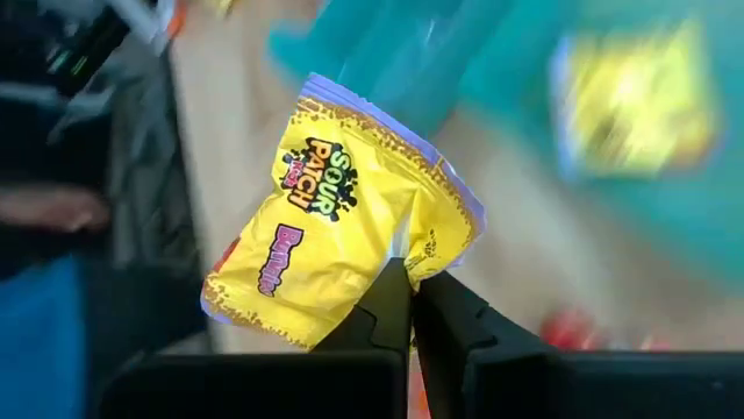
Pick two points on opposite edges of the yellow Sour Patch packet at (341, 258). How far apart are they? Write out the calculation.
Physical span ≈ 6.9 cm
Opposite edges: (297, 346), (407, 128)
Span in pixels = √((407 - 297)² + (346 - 128)²) = 244 px
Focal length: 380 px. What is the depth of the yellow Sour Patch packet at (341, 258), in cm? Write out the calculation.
Distance from the camera = focal length × physical span / span in pixels = 380 × 6.9 / 244 = 10.7 cm
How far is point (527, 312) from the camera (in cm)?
23.2
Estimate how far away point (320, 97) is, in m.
0.110
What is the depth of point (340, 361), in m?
0.035
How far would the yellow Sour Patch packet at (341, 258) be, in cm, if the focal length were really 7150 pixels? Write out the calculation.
Distance from the camera = focal length × physical span / span in pixels = 7150 × 6.9 / 244 = 202.2 cm
